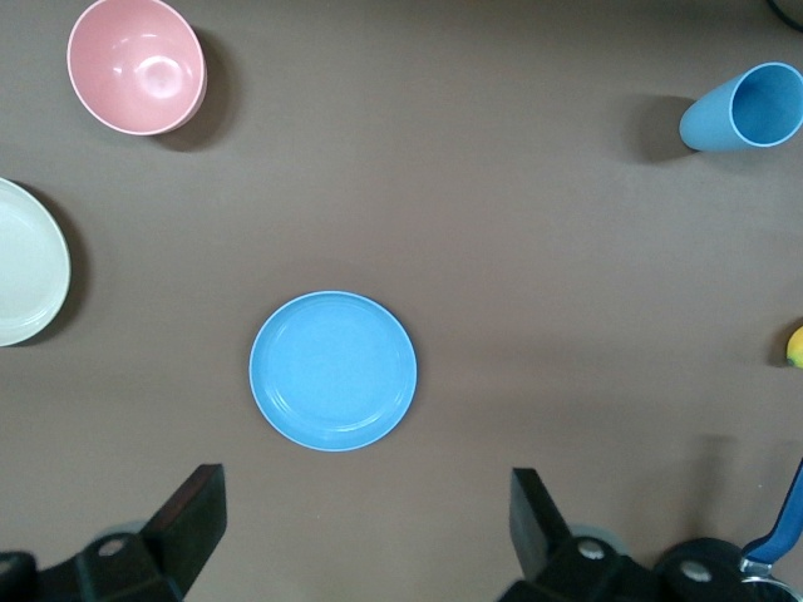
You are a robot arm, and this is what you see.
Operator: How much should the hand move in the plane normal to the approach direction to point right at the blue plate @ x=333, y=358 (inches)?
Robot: left by 2.9, then down by 2.3
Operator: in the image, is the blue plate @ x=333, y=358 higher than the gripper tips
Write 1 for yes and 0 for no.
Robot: 1
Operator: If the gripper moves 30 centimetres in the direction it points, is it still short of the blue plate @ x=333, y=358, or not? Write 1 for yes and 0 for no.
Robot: 1
